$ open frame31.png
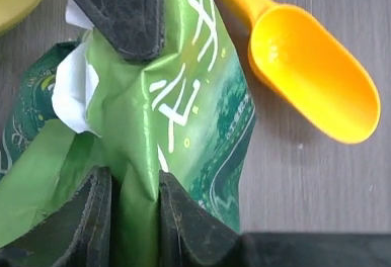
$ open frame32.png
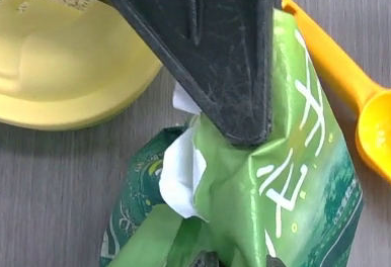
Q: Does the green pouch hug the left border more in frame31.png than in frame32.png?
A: Yes.
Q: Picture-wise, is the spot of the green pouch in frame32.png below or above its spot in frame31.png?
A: Below.
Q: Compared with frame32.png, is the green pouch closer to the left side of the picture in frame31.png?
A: Yes.
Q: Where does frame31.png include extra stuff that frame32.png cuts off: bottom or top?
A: Bottom.
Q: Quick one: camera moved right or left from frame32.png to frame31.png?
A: Right.
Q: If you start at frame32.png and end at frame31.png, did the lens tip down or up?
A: Down.
